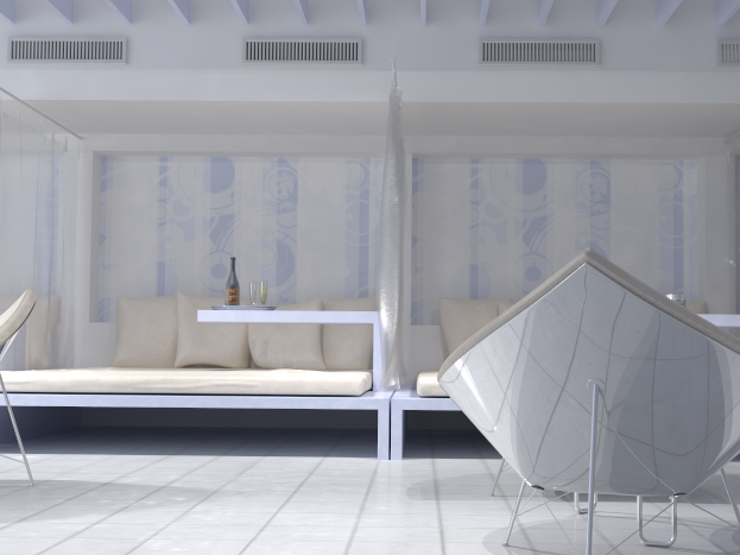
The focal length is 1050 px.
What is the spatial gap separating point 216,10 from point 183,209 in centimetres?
165

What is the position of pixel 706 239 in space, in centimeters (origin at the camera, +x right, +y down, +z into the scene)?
(229, -26, 710)

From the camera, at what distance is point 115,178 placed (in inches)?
296

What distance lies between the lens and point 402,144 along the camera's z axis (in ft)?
18.4

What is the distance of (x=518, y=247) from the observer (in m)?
7.36

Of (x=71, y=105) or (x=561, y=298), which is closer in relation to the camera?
(x=561, y=298)

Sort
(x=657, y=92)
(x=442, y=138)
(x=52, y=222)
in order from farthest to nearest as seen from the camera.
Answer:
1. (x=442, y=138)
2. (x=52, y=222)
3. (x=657, y=92)

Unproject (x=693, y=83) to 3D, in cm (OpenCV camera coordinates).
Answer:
(190, -114, 618)

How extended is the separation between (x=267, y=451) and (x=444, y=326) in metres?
1.95

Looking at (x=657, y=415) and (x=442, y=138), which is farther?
(x=442, y=138)

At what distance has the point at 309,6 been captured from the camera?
6.32 m

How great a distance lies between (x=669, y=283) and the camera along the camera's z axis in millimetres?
7292

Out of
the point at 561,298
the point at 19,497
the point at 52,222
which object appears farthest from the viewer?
the point at 52,222

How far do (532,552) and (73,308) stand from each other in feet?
16.5

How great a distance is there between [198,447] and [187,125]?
2.35 m

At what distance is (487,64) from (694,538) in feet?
12.5

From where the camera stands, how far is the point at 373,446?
229 inches

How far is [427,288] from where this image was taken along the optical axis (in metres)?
7.37

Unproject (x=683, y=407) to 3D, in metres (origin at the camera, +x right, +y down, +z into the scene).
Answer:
(0.69, 0.28, 2.28)

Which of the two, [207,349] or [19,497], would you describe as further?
[207,349]

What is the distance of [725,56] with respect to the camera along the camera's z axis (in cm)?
616

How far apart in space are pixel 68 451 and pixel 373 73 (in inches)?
108

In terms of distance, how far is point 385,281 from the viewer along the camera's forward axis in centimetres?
527
